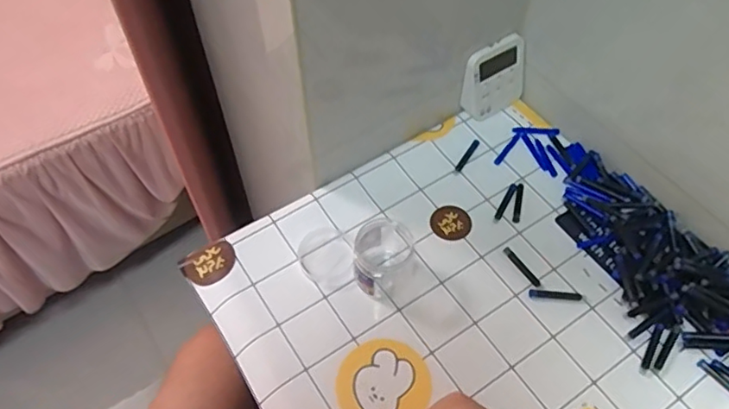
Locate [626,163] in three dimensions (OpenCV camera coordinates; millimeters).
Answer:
(272, -43, 598)

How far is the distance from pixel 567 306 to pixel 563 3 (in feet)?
0.990

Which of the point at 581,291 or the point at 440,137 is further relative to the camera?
the point at 440,137

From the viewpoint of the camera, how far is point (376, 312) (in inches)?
20.38

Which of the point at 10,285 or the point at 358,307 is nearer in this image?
the point at 358,307

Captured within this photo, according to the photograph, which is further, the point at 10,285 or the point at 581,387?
the point at 10,285

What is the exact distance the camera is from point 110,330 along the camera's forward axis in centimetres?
128.8

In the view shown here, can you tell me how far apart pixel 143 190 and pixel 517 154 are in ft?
2.362

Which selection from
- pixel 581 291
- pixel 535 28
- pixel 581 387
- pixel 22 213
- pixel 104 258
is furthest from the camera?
pixel 104 258

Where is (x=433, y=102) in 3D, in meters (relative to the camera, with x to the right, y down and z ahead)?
(0.075, -0.112, 0.632)

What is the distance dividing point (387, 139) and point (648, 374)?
33.1 centimetres

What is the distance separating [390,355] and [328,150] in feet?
0.669

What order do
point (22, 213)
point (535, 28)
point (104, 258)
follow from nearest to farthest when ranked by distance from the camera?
point (535, 28)
point (22, 213)
point (104, 258)

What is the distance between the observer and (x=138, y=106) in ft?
3.221

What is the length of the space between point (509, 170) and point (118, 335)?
1032 millimetres

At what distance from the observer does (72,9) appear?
104.8 centimetres

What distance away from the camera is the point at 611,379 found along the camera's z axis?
0.487 metres

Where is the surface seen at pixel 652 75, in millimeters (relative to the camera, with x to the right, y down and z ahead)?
(275, -123, 549)

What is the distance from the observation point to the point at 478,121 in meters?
0.650

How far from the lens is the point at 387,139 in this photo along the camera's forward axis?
618 millimetres

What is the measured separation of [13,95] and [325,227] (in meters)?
0.695

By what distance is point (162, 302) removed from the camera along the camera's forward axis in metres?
1.297

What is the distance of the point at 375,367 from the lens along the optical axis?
0.490m
